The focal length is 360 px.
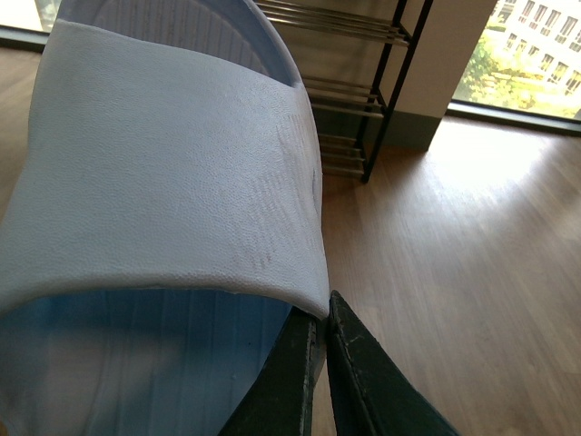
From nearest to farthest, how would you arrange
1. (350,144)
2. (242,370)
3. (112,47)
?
1. (112,47)
2. (242,370)
3. (350,144)

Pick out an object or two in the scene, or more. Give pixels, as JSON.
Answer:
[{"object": "window", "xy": [533, 49]}]

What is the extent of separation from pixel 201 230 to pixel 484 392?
2.160 feet

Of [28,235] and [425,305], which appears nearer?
[28,235]

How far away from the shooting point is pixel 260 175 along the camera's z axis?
0.087 metres

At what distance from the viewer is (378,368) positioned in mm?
69

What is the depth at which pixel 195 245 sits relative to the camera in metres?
0.069

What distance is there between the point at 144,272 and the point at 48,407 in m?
0.074

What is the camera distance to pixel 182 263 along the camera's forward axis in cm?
6.7

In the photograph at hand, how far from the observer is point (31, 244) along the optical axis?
0.220 feet

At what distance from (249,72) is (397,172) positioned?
968mm

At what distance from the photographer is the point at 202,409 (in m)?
0.113

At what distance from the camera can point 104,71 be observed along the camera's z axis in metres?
0.090

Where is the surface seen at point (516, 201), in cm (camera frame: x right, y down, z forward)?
(63.5, -5.9, 101.1)

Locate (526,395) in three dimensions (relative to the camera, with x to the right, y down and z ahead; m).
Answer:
(0.382, 0.281, 0.581)

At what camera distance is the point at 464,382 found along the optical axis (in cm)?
58.1

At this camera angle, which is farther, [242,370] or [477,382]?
[477,382]

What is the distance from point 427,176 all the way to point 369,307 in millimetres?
525
